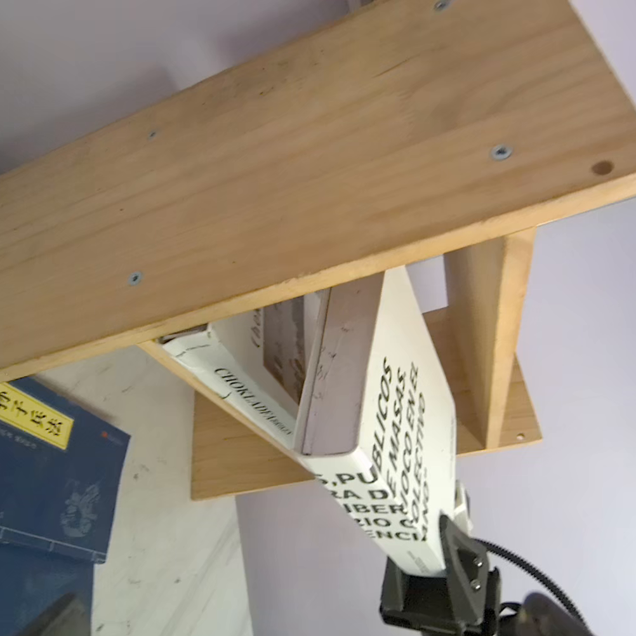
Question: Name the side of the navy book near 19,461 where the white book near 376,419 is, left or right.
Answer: right

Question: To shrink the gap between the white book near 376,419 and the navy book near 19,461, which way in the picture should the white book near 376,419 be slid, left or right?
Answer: left

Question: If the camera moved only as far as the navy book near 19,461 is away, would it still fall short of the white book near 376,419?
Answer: no

